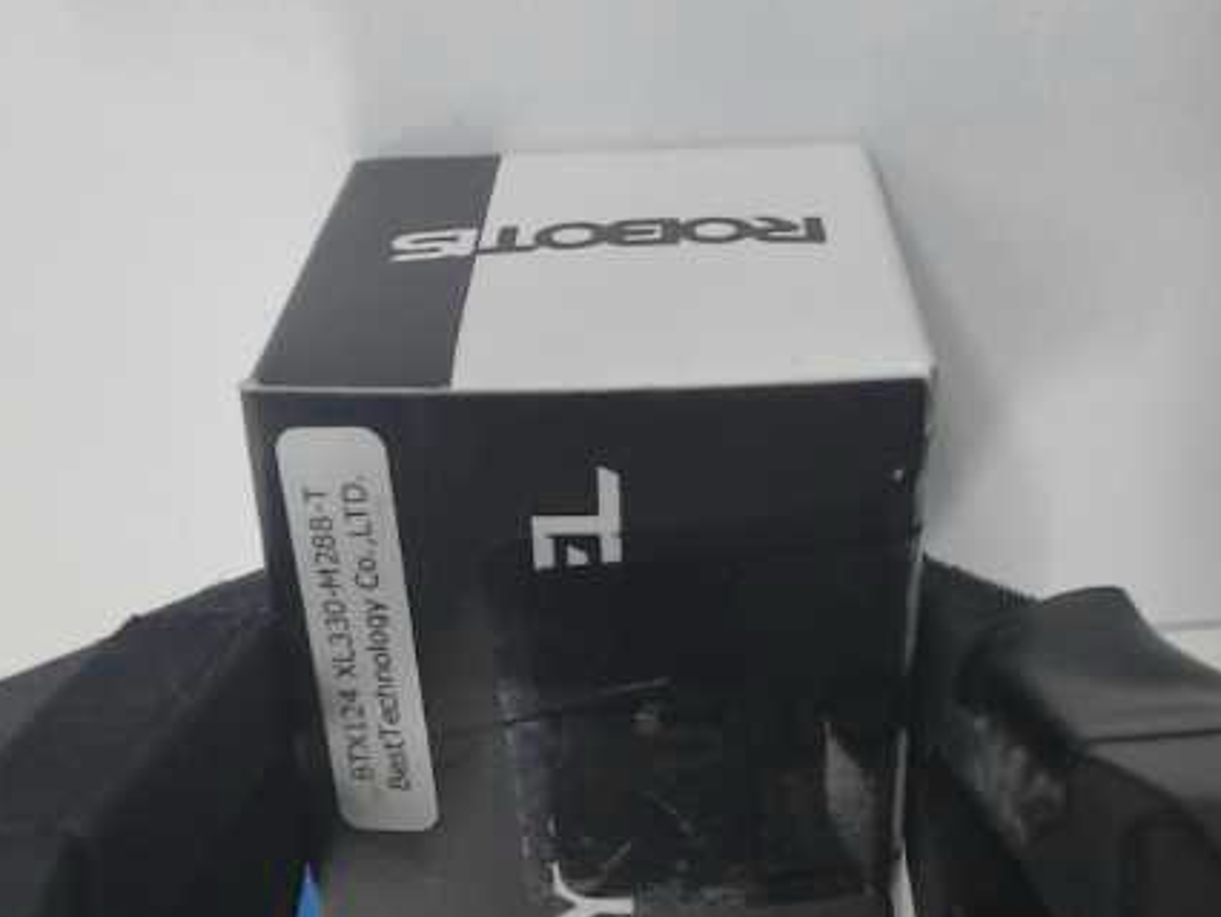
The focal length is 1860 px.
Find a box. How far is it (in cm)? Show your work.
Position in the image: (586, 411)
Opposite edges: (273, 586), (912, 586)
Apparent size = 912 - 273 = 639 px
True size ~ 4.5 cm
Depth = focal length * true size / apparent size = 1860 * 4.5 / 639 = 13.1 cm
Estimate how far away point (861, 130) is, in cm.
17.2
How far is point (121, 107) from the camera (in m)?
0.176
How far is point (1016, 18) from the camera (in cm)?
16.7
